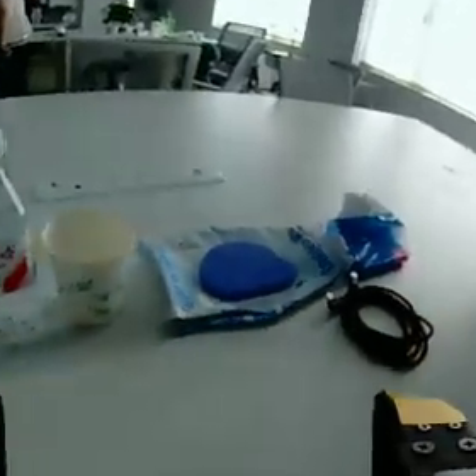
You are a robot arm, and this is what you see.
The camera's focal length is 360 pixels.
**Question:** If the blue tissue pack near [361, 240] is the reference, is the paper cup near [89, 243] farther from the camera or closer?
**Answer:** Closer.

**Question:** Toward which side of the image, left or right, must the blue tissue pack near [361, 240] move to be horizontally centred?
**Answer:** Left.

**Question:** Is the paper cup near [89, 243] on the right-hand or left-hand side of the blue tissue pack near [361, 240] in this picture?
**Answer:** Left.

